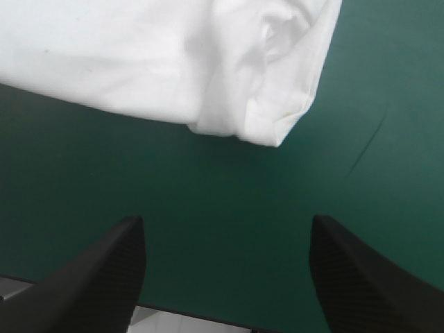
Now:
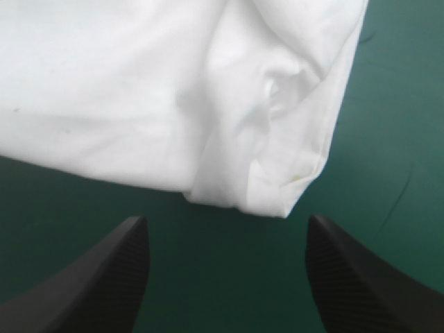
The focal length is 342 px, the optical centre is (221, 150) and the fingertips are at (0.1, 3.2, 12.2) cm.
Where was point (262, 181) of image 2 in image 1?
[257, 115]
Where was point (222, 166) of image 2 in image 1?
[224, 97]
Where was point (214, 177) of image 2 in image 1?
[217, 108]
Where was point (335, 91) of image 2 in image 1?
[322, 39]
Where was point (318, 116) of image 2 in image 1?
[307, 60]
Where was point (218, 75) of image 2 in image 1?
[221, 20]
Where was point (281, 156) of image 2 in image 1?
[274, 96]
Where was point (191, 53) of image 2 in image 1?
[198, 1]
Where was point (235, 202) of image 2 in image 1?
[235, 129]
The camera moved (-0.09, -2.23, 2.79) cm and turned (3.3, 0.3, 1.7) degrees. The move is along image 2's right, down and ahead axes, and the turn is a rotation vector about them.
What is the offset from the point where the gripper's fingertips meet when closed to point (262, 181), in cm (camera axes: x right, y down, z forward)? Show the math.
Match in image 1: (257, 115)
Lens distortion: small
Corrected for the turn = (257, 115) rotated by (-3.3, -0.3, -1.7) degrees = (254, 134)
Disparity in y = 134 - 181 = -47 px
Pixels from centre = 134 - 150 = -16 px
Depth = (focal length · move down - pixels from centre · move ahead) / disparity = (342 · (-2.23) - (-16) · 2.79) / (-47) = (-762.66 - (-44.64)) / (-47) = -718.02 / (-47) = 15.3 cm
Right of the camera = (x - centre x) · depth / focal length = (262 - 221) · 15.3 / 342 = 1.8 cm
Down from the camera = (y - centre y) · depth / focal length = (181 - 150) · 15.3 / 342 = 1.4 cm
Offset = (right, down, depth) - fingertips = (1.8, 1.4, 15.3) - (0.1, 3.2, 12.2) = (1.7, -1.8, 3.1) cm
Would the fingertips close on that exact spot? no
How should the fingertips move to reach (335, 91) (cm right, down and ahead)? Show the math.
Match in image 1: (322, 39)
Lens distortion: small
Corrected for the turn = (322, 39) rotated by (-3.3, -0.3, -1.7) degrees = (315, 58)
Disparity in y = 58 - 91 = -33 px
Pixels from centre = 58 - 150 = -92 px
Depth = (focal length · move down - pixels from centre · move ahead) / disparity = (342 · (-2.23) - (-92) · 2.79) / (-33) = (-762.66 - (-256.68)) / (-33) = -505.98 / (-33) = 15.3 cm
Right of the camera = (x - centre x) · depth / focal length = (335 - 221) · 15.3 / 342 = 5.1 cm
Down from the camera = (y - centre y) · depth / focal length = (91 - 150) · 15.3 / 342 = -2.6 cm
Offset = (right, down, depth) - fingertips = (5.1, -2.6, 15.3) - (0.1, 3.2, 12.2) = (5.0, -5.8, 3.1) cm
Would the fingertips close on that exact spot? no
